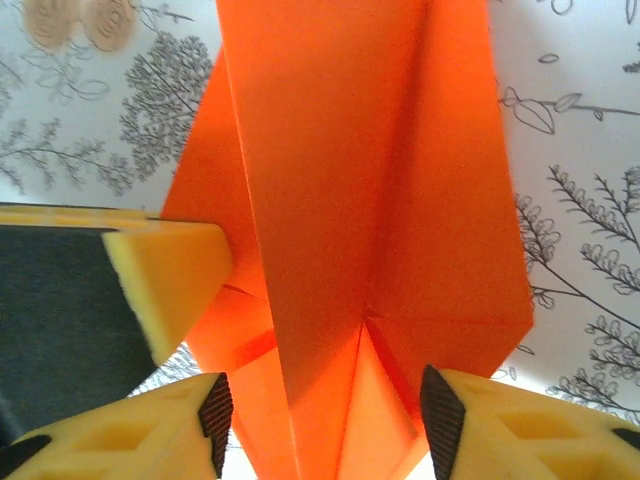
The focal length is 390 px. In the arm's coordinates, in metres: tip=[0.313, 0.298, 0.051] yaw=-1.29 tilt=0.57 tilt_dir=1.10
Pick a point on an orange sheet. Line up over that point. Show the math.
Orange sheet: pixel (345, 159)
Spot straight below the gripper: (357, 360)
Offset right in the image ≈ 0.002 m
Offset up in the image ≈ 0.055 m
Image right, in the arm's axes = (cos(yaw), sin(yaw)) = (cos(-1.29), sin(-1.29)) = (0.277, -0.961)
Image up, in the arm's axes = (-sin(yaw), cos(yaw)) = (0.961, 0.277)
Move = offset right × image right + offset up × image up = 0.002 × (0.277, -0.961) + 0.055 × (0.961, 0.277) = (0.053, 0.013) m
Goal = tip + move = (0.313, 0.298) + (0.053, 0.013) = (0.366, 0.311) m
Length of the move = √(0.053² + 0.013²) = 0.055 m
Lined up to begin with (within 0.02 m)? 0.055 ≥ 0.02, so no
